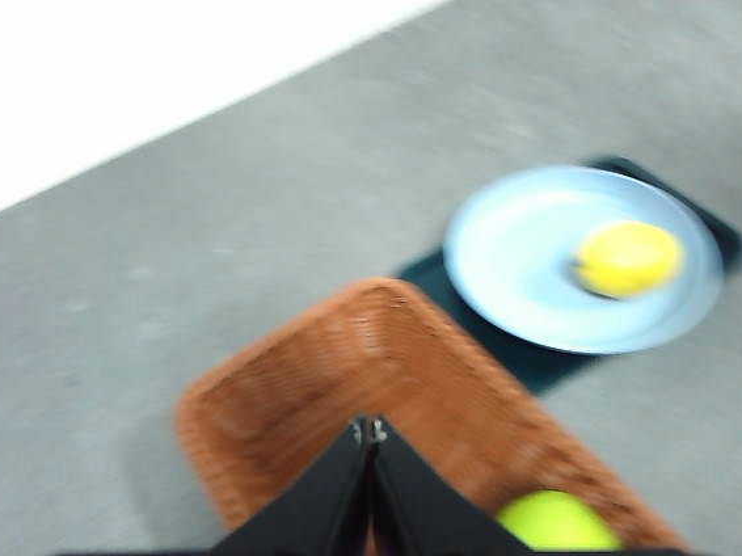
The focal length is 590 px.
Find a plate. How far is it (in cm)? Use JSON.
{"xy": [514, 236], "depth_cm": 54.2}
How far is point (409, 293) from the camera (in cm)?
44.1
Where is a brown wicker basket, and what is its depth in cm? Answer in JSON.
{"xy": [372, 350], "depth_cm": 47.5}
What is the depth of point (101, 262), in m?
0.598
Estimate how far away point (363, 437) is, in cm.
11.8
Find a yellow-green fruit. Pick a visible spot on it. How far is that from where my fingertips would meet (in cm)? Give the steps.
Where the fingertips would meet: pixel (368, 435), depth ≈ 13.3 cm
Yellow-green fruit: pixel (625, 258), depth ≈ 44.3 cm
Forward = object depth - fingertip depth = 44.3 - 13.3 = 31.0 cm
Right of the fingertips ≈ 19.0 cm
Down from the fingertips ≈ -6.9 cm
Distance = sqrt(forward^2 + right^2 + down^2) = sqrt(31.0^2 + 19.0^2 + (-6.9)^2) = 37.0 cm
